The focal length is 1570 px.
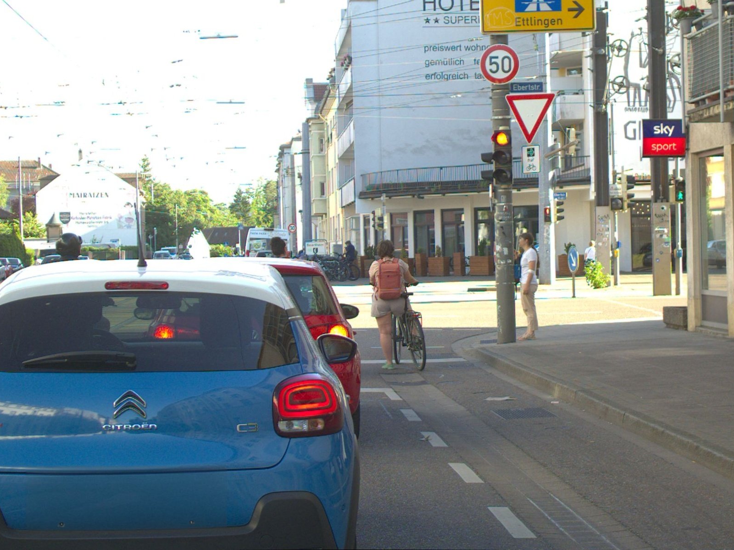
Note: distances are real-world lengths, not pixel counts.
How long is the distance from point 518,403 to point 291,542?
404 inches

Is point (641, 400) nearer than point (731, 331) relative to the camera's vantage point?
Yes

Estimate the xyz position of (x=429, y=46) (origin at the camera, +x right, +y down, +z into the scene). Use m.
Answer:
(2.94, -10.68, 73.88)

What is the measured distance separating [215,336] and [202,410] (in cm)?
31

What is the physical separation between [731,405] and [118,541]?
8833 mm

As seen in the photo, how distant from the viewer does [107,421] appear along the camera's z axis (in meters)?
5.59

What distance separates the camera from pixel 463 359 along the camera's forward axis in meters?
21.6

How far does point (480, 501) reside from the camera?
31.6ft

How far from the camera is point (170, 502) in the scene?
5.54m

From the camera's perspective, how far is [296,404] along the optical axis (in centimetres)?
591

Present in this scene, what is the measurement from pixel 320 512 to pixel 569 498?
4638 millimetres

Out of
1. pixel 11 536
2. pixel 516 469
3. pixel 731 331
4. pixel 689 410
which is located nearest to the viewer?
pixel 11 536

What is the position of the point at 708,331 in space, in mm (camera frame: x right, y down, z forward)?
(5027, 828, 23124)

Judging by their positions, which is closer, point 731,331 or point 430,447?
point 430,447

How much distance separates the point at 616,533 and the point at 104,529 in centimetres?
383

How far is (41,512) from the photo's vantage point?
5513 millimetres

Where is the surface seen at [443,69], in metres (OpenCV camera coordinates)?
(3.61, -9.60, 73.97)

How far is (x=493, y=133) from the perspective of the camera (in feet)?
243

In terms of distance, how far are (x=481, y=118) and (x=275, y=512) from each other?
69447 millimetres

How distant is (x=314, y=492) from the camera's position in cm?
562

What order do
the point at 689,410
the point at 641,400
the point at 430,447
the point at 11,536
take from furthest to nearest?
the point at 641,400, the point at 689,410, the point at 430,447, the point at 11,536

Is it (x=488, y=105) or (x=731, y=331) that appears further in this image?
(x=488, y=105)

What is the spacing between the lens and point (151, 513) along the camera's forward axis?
555 cm
